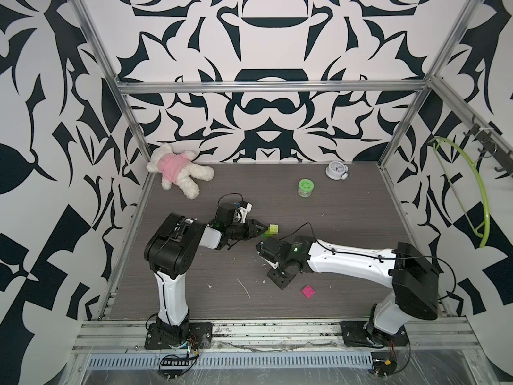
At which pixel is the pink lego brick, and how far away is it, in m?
(307, 291), 0.821 m
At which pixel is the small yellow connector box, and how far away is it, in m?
(382, 363), 0.716 m
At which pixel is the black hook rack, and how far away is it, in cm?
(483, 135), 69.5 cm
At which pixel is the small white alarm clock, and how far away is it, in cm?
(337, 170), 115.6 cm
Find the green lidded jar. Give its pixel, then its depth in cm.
(306, 186), 108.0 cm
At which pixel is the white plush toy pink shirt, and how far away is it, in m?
(174, 167), 1.080 m
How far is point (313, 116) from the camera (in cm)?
108.5
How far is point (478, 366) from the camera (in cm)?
70.4
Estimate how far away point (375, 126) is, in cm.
111.9
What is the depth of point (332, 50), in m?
0.87
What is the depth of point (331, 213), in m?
1.04
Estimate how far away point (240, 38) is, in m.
0.83
